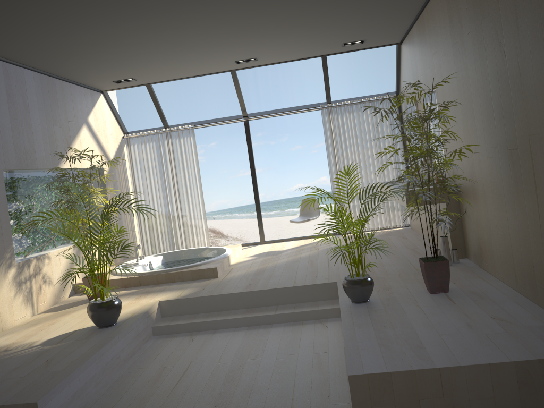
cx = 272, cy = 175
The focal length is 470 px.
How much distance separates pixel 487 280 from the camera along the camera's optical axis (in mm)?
4000

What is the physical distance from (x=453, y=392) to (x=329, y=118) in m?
5.35

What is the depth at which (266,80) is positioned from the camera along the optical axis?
17.9m

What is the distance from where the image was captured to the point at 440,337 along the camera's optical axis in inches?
115

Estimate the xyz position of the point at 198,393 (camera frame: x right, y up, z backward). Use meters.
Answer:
(-0.50, -1.48, -3.19)

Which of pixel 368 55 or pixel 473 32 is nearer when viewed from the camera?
pixel 473 32

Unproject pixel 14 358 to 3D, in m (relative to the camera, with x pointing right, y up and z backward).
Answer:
(-2.00, -1.41, -3.64)

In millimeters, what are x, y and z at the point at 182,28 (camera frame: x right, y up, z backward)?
(-925, 1523, -4860)

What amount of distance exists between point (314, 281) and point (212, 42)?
2950mm

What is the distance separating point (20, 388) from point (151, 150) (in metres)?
5.10

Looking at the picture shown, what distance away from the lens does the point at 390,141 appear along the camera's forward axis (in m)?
7.40

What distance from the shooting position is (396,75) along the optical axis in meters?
7.21

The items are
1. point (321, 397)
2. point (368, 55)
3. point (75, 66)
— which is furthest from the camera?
point (368, 55)

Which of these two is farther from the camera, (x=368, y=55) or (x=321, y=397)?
(x=368, y=55)

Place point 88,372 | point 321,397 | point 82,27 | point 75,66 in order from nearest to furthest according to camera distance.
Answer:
point 321,397 → point 88,372 → point 82,27 → point 75,66

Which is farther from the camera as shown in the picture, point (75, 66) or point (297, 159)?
point (297, 159)

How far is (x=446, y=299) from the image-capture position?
3.63 metres

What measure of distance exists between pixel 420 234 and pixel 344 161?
1648mm

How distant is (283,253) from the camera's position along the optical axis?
260 inches

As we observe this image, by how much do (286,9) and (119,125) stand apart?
4120 mm

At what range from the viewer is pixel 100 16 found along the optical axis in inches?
167

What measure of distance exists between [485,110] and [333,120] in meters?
3.76

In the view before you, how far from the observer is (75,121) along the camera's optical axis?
6.35 meters
